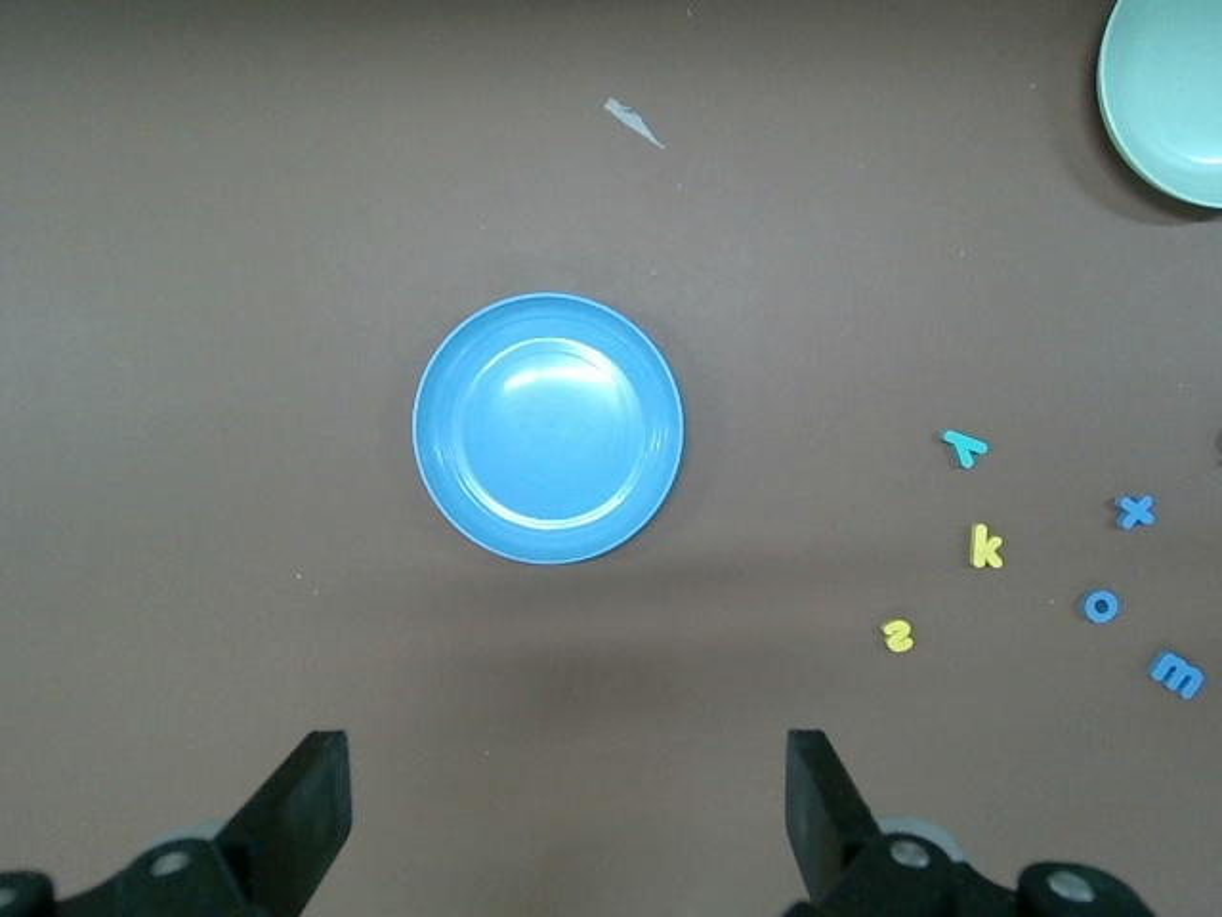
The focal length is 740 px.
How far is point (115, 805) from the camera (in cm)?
59.2
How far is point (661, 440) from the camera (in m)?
0.552
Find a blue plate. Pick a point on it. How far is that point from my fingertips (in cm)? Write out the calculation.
Where the fingertips would meet: pixel (570, 746), depth ≈ 16.4 cm
Blue plate: pixel (548, 411), depth ≈ 55.9 cm
Forward = object depth - fingertip depth = 55.9 - 16.4 = 39.5 cm
Right of the fingertips ≈ -4.1 cm
Down from the fingertips ≈ -10.4 cm
Total distance = sqrt(forward^2 + right^2 + down^2) = sqrt(39.5^2 + (-4.1)^2 + (-10.4)^2) = 41.1 cm
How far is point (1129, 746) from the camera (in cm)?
57.7
